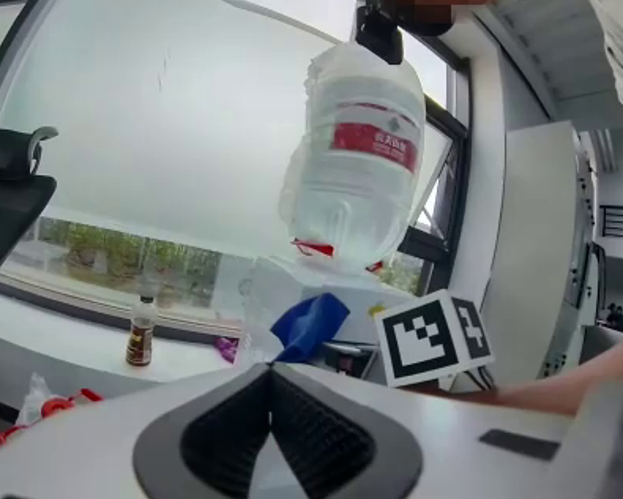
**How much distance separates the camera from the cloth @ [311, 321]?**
About 0.27 m.

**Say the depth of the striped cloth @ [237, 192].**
I can't tell, because I don't see any striped cloth.

